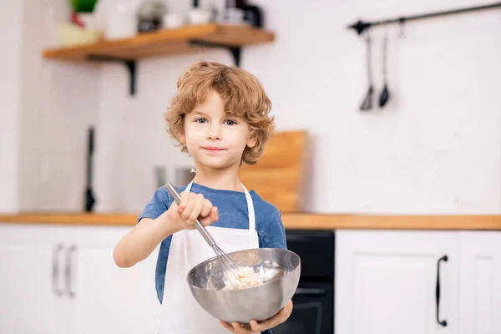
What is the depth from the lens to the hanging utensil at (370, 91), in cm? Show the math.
Edge pixels: (368, 33), (363, 110)
Physical size across the view ≈ 25.4 cm
Apparent size = √((368 - 363)² + (110 - 33)²) = 77 px
Focal length ≈ 750 px
Depth = focal length × physical size / apparent size = 750 × 25.4 / 77 = 247.4 cm
